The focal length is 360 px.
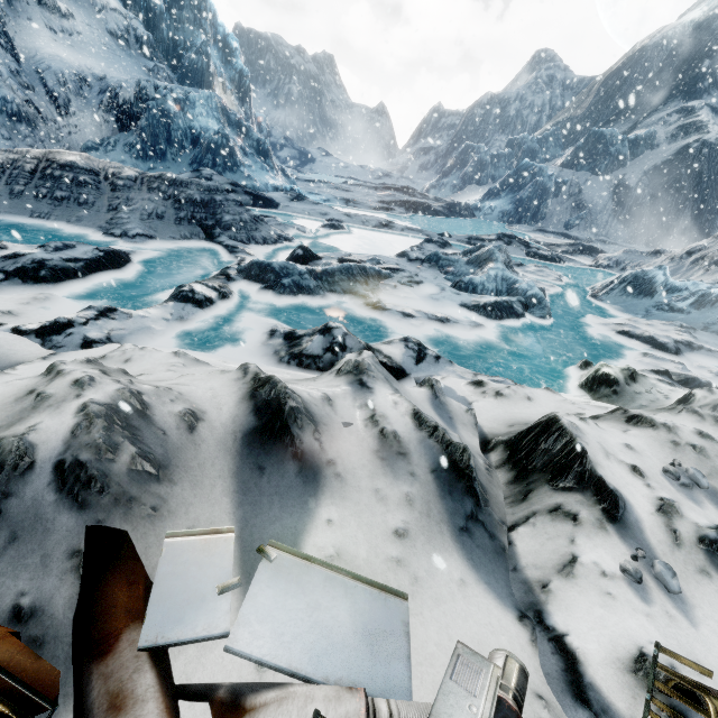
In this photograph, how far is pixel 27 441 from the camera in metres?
1.94

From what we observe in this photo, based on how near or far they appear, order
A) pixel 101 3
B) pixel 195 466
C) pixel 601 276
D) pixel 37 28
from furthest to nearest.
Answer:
1. pixel 101 3
2. pixel 37 28
3. pixel 601 276
4. pixel 195 466

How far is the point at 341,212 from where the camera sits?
19875mm

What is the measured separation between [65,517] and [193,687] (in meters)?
1.07

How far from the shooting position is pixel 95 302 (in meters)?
6.53

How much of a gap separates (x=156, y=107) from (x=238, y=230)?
17035 mm

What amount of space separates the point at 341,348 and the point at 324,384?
1.81 metres

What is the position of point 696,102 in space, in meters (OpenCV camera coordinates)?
(36.95, -28.09, 39.34)

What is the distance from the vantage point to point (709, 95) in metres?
40.4

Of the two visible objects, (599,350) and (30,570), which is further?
(599,350)

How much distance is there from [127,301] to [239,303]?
2.08 m

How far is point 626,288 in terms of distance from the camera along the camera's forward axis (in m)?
12.3

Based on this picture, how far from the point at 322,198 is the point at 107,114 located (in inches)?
528

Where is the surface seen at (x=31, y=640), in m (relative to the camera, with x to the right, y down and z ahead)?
(-1.35, 1.16, 1.48)

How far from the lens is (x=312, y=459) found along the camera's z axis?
2.73 metres

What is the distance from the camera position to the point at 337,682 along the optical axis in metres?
1.41

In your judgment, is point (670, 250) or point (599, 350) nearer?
point (599, 350)

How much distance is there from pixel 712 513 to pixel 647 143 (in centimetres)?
5176

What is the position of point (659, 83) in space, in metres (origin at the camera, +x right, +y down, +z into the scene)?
(38.09, -34.95, 45.56)

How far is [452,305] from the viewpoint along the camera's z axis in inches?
370

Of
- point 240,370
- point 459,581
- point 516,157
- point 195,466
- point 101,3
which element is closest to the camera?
point 459,581

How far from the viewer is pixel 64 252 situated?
7.17 metres

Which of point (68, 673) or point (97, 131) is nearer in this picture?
point (68, 673)
